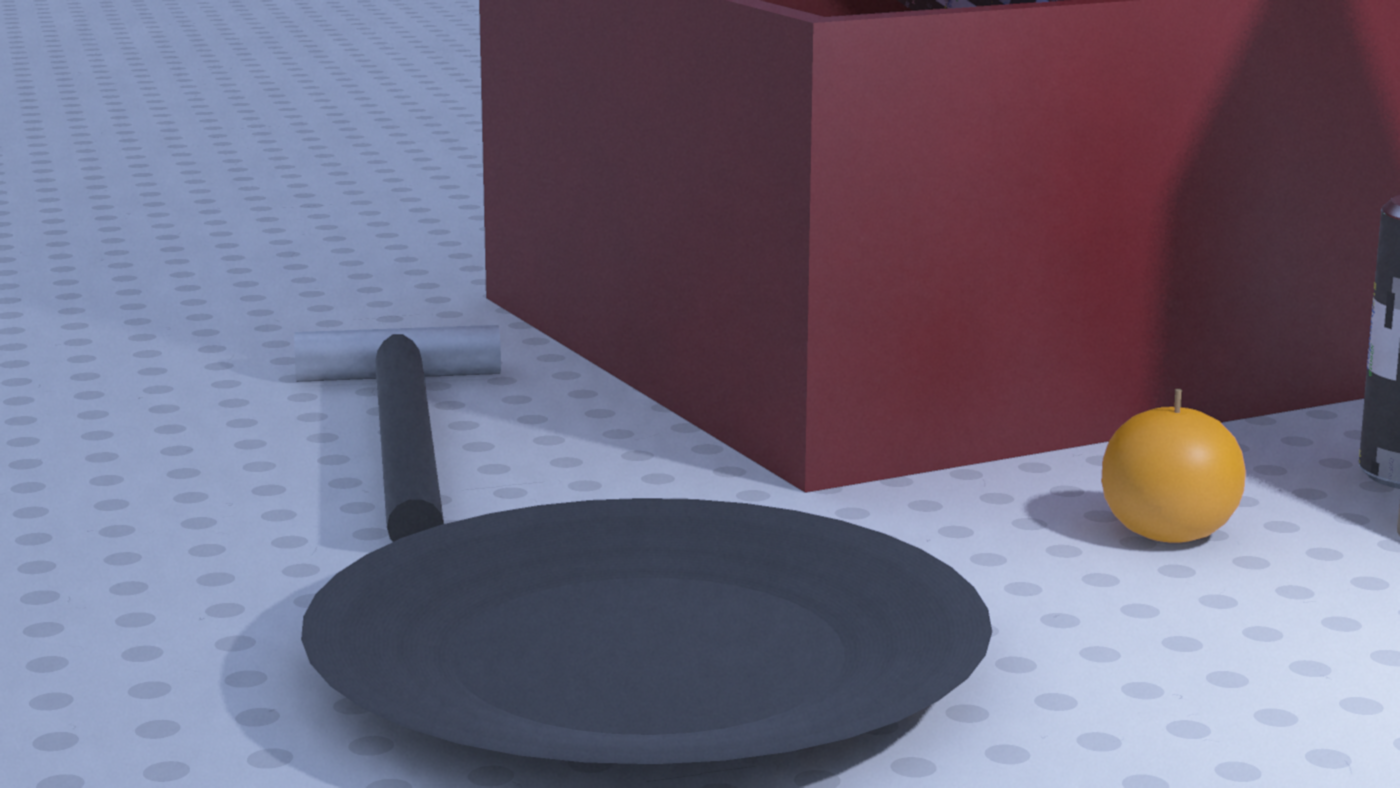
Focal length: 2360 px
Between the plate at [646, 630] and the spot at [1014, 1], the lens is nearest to the plate at [646, 630].
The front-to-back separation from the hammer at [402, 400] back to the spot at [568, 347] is 0.18 m.
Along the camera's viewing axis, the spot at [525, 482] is 1.12 m out.
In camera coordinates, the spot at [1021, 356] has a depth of 1.14 m.
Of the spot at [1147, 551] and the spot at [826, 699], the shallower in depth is the spot at [826, 699].
